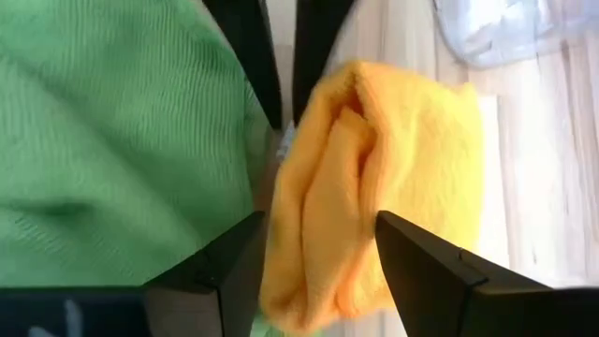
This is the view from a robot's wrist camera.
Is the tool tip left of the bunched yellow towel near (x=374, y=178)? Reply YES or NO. YES
